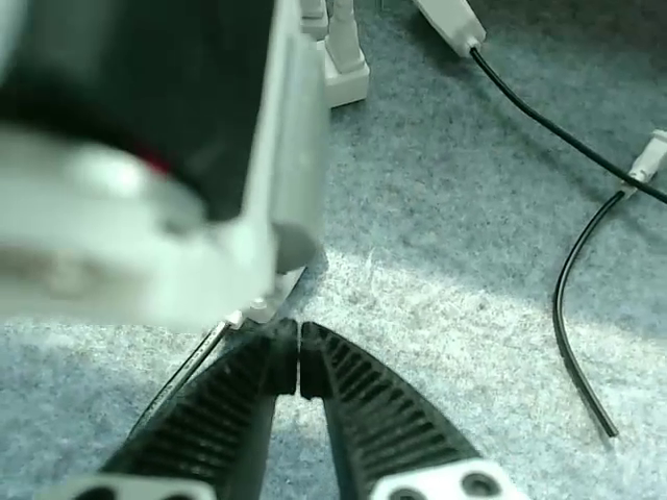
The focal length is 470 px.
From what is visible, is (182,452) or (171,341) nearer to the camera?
(182,452)

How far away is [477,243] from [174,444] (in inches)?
7.46

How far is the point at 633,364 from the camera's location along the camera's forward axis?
214 millimetres

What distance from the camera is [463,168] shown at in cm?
26.6

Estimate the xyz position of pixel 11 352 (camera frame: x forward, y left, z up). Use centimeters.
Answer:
(21.0, 14.9, -4.5)

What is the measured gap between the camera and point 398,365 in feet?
0.695

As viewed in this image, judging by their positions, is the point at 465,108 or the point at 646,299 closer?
the point at 646,299

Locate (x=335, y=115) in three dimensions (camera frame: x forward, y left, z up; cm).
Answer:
(28.3, 0.7, 8.2)

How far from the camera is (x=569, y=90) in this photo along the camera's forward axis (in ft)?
0.963

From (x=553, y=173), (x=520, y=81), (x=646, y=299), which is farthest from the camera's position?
(x=520, y=81)

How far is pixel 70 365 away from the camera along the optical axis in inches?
8.19

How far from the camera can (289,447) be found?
0.653 ft

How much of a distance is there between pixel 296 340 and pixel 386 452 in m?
0.048

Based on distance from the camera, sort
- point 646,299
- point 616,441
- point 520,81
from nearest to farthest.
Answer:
point 616,441, point 646,299, point 520,81

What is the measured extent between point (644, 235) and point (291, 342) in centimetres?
21.0

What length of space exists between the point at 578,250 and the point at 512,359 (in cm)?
7.0

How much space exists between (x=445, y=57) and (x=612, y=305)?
0.604 feet

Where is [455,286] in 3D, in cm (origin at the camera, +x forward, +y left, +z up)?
(23.1, -5.4, -1.8)

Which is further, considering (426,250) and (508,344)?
(426,250)

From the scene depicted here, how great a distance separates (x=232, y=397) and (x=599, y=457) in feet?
0.557

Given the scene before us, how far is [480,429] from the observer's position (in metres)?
0.200

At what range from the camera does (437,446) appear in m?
0.088

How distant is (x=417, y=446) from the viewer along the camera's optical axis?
88 millimetres
